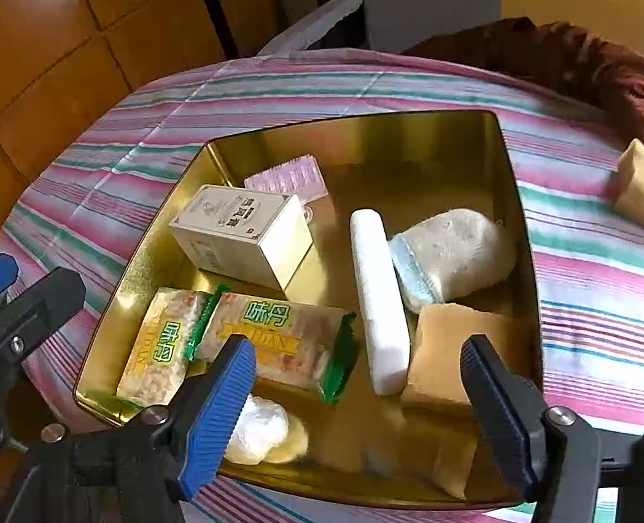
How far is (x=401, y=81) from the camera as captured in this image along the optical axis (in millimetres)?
428

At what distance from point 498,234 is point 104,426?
12.83 inches

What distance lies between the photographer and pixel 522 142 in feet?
1.009

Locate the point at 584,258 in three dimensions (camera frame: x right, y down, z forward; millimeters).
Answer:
(186, 1, 223)

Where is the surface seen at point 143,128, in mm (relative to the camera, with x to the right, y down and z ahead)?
(-312, -222, 571)

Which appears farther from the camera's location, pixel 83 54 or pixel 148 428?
pixel 83 54

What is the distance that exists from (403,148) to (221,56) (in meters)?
1.075

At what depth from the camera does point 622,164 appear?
9.39 inches

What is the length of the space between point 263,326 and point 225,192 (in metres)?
0.117

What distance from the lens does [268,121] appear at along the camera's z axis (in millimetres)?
451

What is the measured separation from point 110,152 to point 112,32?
1.639 feet

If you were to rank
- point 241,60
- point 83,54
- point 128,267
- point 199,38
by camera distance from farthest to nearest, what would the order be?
point 199,38, point 83,54, point 241,60, point 128,267

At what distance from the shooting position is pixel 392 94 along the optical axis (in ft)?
1.354

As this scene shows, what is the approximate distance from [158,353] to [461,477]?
0.211 m

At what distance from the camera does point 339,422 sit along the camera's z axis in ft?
0.695

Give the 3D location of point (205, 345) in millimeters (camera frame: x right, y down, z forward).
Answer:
(-78, 57, 242)

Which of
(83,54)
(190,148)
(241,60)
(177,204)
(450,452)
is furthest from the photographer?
(83,54)

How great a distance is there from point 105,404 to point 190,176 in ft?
0.703

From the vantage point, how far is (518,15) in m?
0.661

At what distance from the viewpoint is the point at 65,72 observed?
0.686m

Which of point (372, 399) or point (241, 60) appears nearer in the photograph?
point (372, 399)

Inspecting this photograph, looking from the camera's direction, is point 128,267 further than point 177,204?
No

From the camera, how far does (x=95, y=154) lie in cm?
58.2
